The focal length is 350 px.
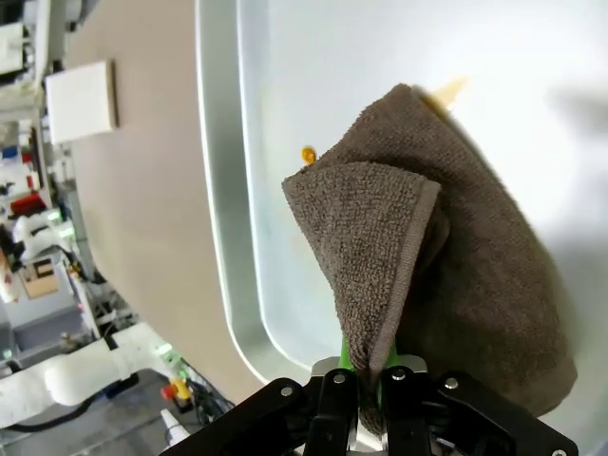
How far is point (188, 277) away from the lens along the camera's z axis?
14.65 inches

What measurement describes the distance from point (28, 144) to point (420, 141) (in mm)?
2269

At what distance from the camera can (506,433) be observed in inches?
2.66

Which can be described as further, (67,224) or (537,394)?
(67,224)

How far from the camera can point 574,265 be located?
112mm

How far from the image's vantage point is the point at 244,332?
27.3 cm

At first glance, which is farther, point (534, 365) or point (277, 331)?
point (277, 331)

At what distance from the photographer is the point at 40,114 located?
5.153ft

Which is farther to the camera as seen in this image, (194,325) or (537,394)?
(194,325)

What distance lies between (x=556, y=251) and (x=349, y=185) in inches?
3.67

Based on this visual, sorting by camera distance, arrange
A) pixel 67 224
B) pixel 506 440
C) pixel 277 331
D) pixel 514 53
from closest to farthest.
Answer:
1. pixel 506 440
2. pixel 514 53
3. pixel 277 331
4. pixel 67 224

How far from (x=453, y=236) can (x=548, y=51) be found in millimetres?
88

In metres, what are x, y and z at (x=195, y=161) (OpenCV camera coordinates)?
(-0.093, -0.067, 0.295)

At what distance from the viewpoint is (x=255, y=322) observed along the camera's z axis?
278 millimetres

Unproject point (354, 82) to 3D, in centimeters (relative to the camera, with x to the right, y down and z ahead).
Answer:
(2.8, -8.0, 16.6)

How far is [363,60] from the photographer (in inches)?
6.24

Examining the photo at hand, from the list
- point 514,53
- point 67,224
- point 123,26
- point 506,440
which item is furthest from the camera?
point 67,224

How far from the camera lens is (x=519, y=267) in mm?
119

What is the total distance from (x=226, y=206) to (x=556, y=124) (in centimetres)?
21.0

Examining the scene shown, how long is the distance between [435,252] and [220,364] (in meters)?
0.32

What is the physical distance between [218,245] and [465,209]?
0.18 meters

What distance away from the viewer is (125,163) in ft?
1.41

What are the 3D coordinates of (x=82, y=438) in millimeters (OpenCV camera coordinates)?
(-2263, 2093, 2656)
